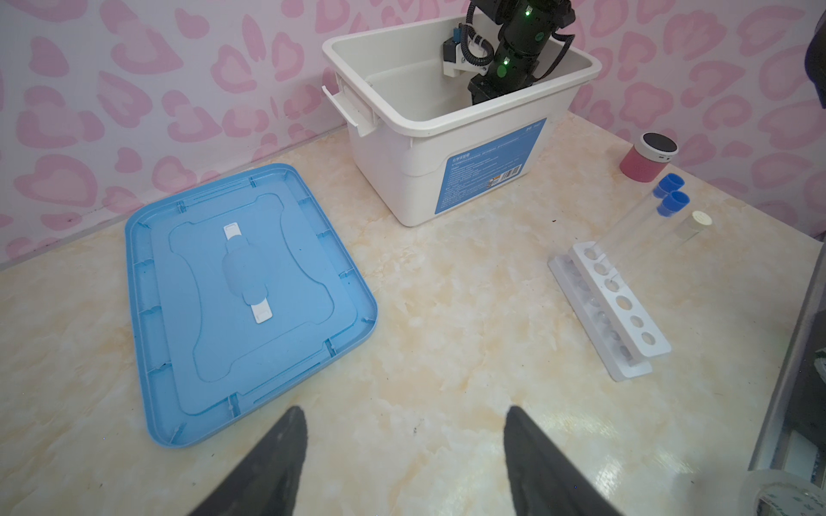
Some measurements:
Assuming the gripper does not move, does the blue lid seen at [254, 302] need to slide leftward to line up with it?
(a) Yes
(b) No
(b)

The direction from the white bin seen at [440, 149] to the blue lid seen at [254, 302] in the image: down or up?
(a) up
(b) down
(b)

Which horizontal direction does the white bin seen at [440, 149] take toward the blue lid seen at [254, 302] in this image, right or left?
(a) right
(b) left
(b)

